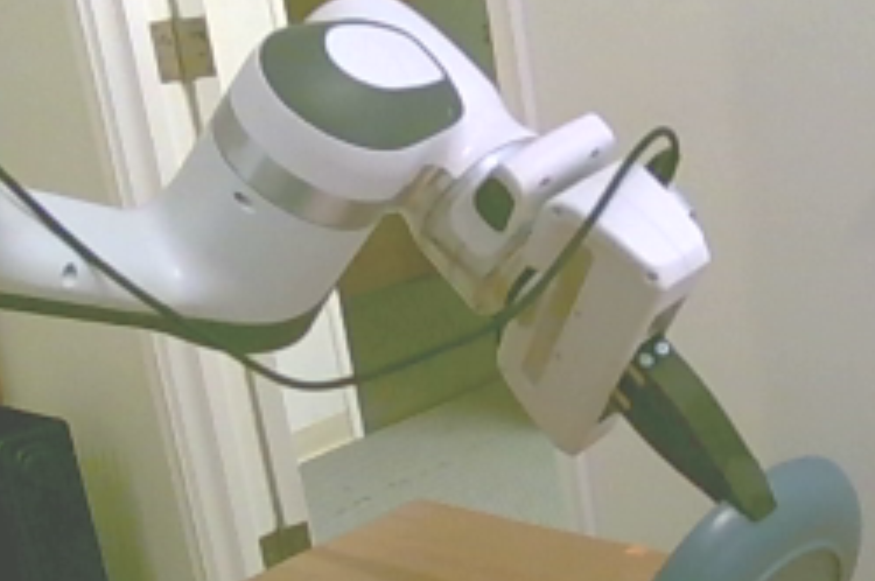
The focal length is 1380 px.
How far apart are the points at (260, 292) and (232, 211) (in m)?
0.045
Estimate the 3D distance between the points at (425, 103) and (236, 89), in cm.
8.7
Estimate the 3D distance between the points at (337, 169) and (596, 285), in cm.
13.2
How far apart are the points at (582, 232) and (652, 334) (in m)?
0.073
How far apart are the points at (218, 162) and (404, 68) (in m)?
0.098
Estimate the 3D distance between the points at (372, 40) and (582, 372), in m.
0.196
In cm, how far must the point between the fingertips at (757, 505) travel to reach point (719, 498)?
1.9
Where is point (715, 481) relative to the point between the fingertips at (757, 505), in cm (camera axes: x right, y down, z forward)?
-2.1, -1.3, -0.3
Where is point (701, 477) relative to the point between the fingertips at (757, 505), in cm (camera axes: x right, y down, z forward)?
-2.8, -1.3, 0.5
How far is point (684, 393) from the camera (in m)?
0.687
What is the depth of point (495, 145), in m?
0.701
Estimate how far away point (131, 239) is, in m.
0.658
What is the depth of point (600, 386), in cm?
71.3
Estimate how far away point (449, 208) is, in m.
0.697
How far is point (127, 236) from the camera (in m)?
0.658
